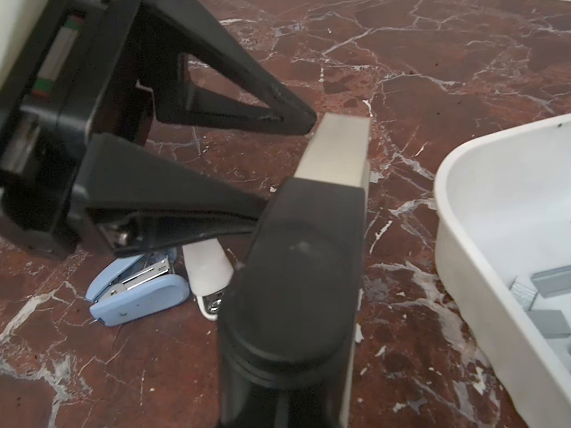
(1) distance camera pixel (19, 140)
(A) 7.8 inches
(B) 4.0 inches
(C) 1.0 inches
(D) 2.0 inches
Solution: B
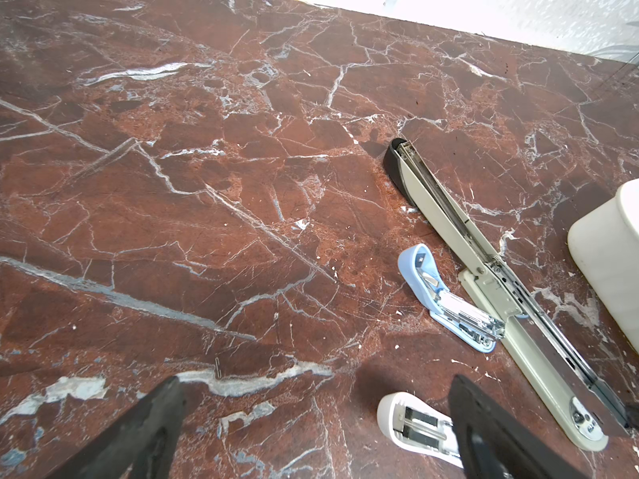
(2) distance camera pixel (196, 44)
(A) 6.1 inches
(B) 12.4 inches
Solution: B
